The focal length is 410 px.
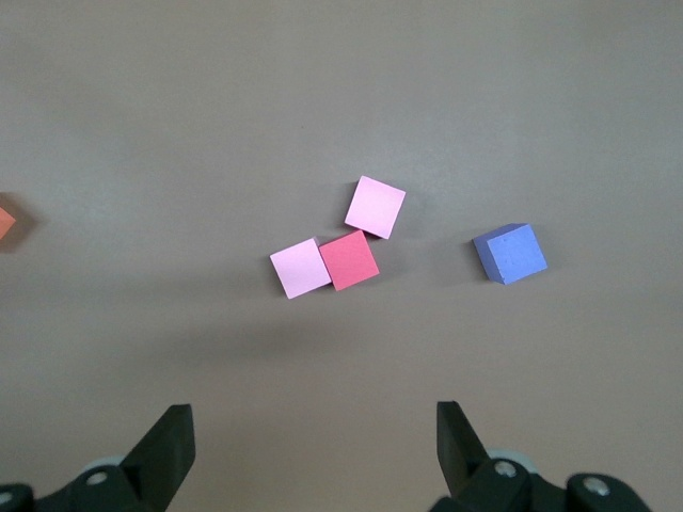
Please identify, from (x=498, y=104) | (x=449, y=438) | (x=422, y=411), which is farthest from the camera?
(x=422, y=411)

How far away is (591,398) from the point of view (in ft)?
1.945

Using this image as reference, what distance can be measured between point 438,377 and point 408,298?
12.3 cm

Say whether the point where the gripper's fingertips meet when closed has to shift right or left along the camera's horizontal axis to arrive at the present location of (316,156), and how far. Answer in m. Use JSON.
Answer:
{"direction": "left", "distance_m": 0.026}

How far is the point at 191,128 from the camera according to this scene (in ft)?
1.843

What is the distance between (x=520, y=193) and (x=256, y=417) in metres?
0.490

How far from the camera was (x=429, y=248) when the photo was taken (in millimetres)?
574

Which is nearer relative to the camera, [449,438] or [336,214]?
[449,438]

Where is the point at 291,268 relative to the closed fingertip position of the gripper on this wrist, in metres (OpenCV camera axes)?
(-0.054, -0.047, 0.351)

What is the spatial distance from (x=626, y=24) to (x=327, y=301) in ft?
1.807

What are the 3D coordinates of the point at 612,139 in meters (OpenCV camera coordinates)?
(0.368, -0.163, 0.561)

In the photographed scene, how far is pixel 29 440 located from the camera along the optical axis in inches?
23.60

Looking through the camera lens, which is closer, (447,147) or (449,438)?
(449,438)

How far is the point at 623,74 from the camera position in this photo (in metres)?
0.554

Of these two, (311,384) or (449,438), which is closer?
(449,438)

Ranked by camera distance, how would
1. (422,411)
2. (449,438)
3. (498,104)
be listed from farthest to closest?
(422,411) → (498,104) → (449,438)

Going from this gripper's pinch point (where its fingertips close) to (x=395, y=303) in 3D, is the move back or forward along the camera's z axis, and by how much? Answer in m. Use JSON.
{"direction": "forward", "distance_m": 0.417}

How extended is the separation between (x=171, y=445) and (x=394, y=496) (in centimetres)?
57.7

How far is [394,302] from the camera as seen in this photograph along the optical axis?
58.1 centimetres

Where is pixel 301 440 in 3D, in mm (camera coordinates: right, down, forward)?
(-61, 265, 599)

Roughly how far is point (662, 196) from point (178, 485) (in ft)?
2.222

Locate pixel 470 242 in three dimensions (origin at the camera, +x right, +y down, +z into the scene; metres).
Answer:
(0.176, -0.021, 0.573)

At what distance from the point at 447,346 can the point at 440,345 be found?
1.1 centimetres

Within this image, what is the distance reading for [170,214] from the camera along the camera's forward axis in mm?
572

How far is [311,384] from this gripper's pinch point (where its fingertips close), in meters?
0.447

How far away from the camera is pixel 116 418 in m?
0.597

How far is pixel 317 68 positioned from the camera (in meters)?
0.555
